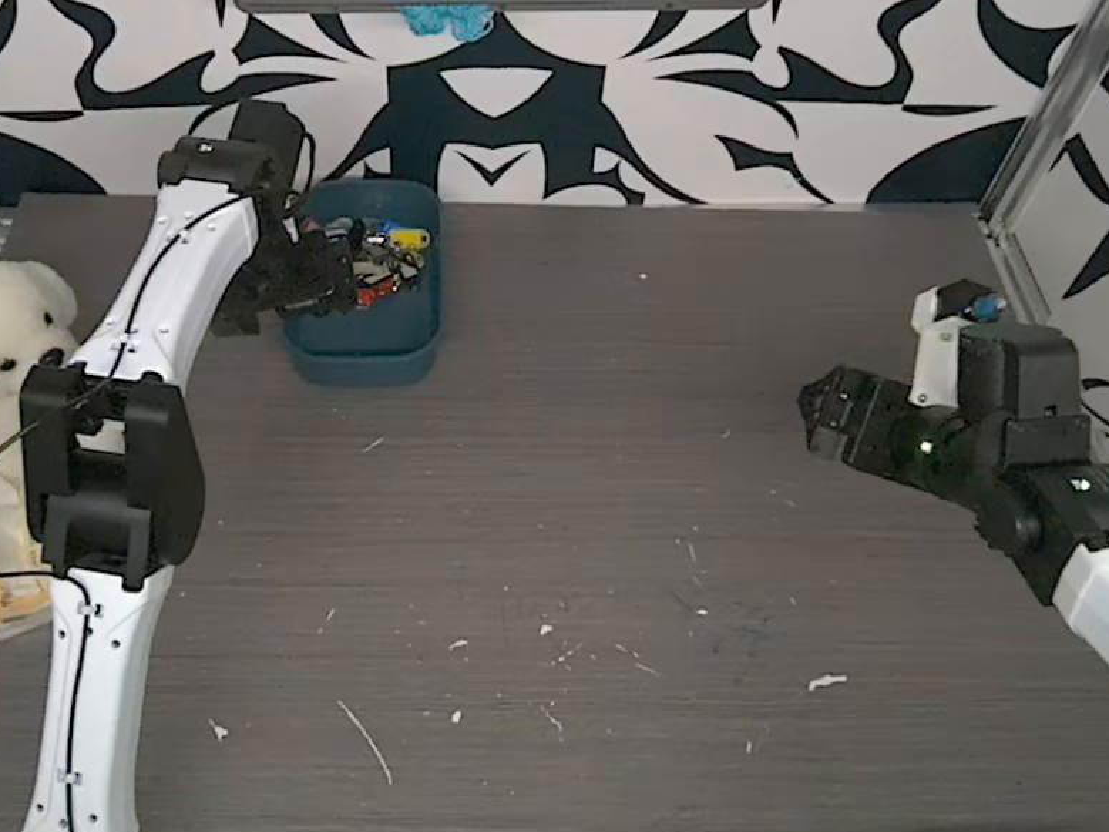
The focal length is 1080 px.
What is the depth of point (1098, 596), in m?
0.541
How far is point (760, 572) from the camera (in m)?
0.958
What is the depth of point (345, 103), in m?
1.156
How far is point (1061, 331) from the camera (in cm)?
61.7
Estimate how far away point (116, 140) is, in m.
1.182
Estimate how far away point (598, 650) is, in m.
0.910
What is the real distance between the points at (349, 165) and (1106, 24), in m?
0.782
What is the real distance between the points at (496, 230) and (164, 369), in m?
0.658
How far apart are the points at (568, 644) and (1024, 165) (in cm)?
74.8
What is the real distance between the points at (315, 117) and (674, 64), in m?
0.383
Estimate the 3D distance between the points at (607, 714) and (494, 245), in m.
0.542
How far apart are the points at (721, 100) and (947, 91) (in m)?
0.241
